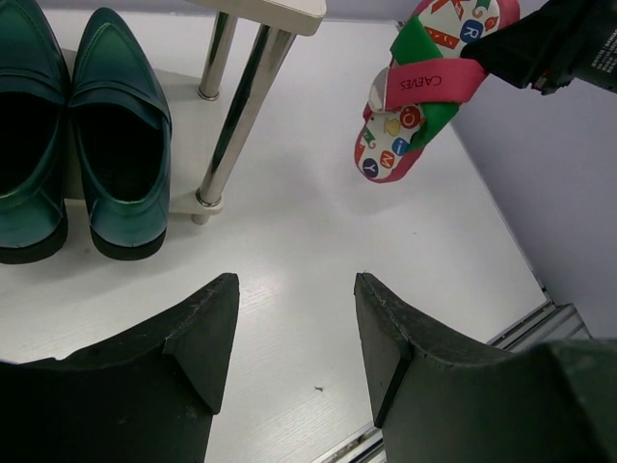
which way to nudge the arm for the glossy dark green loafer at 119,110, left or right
left
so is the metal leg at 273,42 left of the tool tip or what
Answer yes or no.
yes
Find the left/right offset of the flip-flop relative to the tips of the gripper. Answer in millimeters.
126 mm right
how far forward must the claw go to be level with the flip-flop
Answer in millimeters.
302 mm
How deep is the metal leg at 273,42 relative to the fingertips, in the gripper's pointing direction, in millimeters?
172 mm
